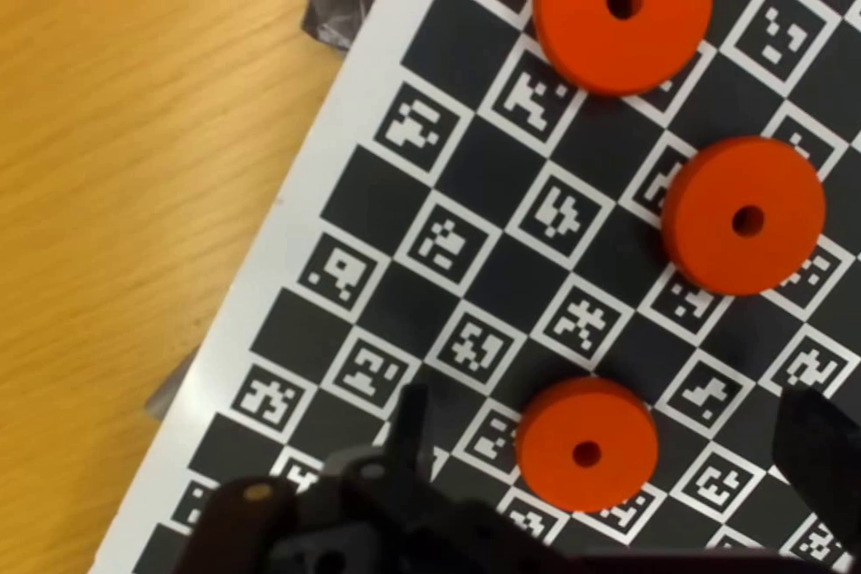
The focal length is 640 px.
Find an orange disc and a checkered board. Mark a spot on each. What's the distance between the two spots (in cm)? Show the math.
Orange disc: pixel (585, 443), depth: about 17.2 cm
Checkered board: pixel (458, 269), depth: about 15.9 cm
Gap across the image: about 5.7 cm
Depth gap = 17.2 - 15.9 = 1.3 cm
Total distance = sqrt(gap across the image^2 + depth gap^2) = sqrt(5.7^2 + 1.3^2) = 5.8 cm
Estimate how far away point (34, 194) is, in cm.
17.5
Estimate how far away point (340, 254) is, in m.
0.16
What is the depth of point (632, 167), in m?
0.15
